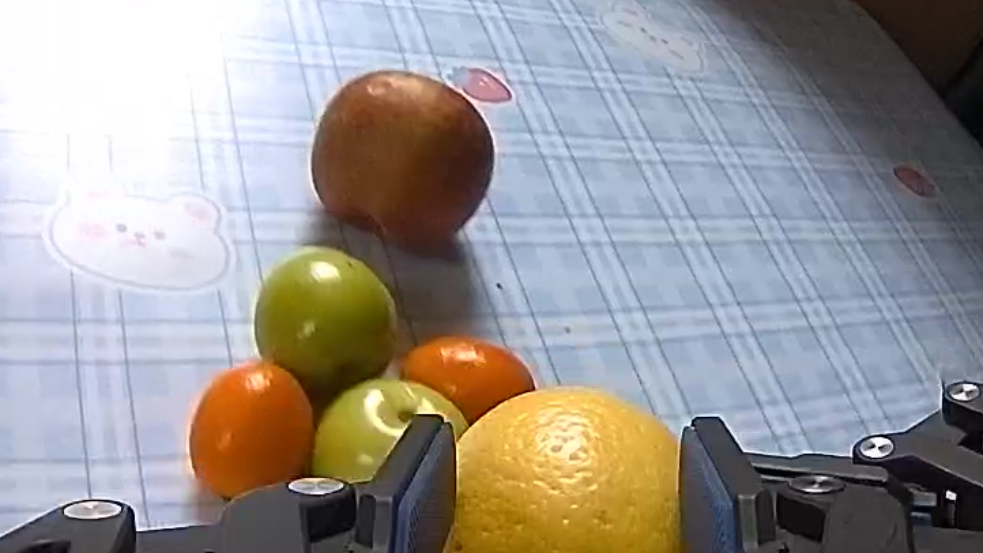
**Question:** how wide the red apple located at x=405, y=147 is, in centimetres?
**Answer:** 6.5

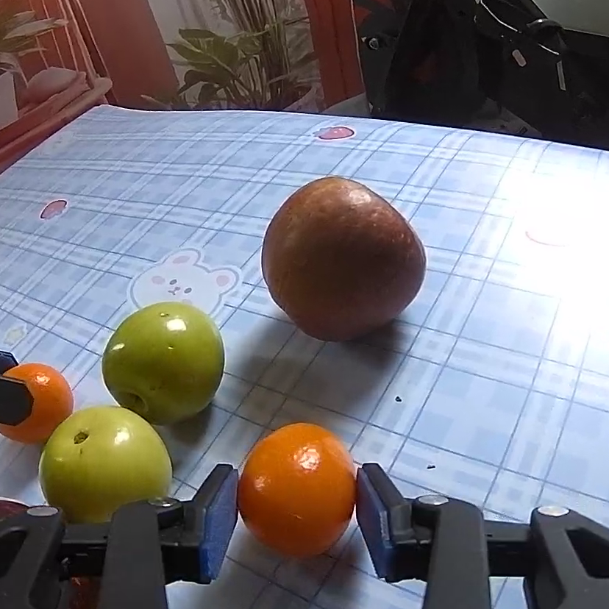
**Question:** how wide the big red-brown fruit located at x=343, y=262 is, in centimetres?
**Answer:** 6.6

